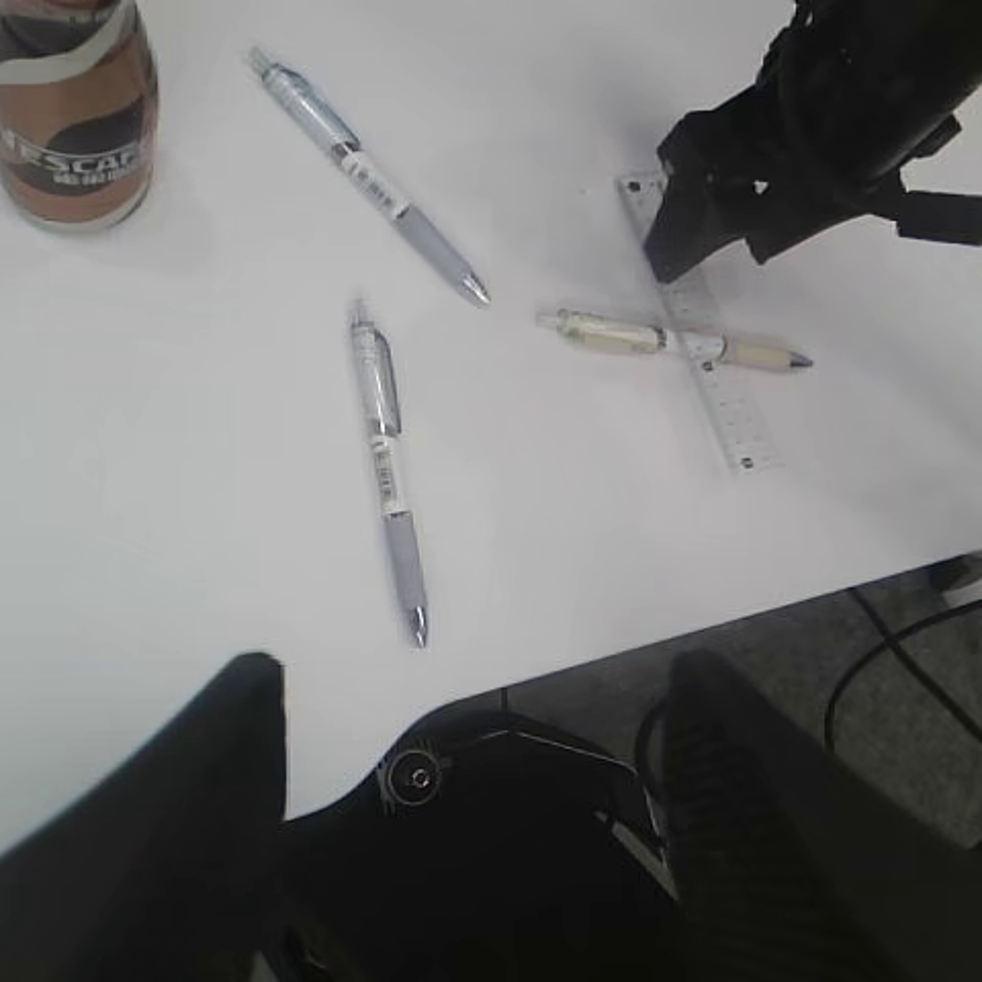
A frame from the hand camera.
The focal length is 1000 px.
* **the coffee bottle depth from viewpoint:** 31 cm
* **in-plane offset from the tool axis to the pen at (328, 131):** left: 6 cm, up: 5 cm
* **end effector tip to the ruler distance:** 41 cm
* **the coffee bottle vertical displacement from fingertip boresight, wrist camera:** up: 7 cm
* **lateral correction for the coffee bottle:** left
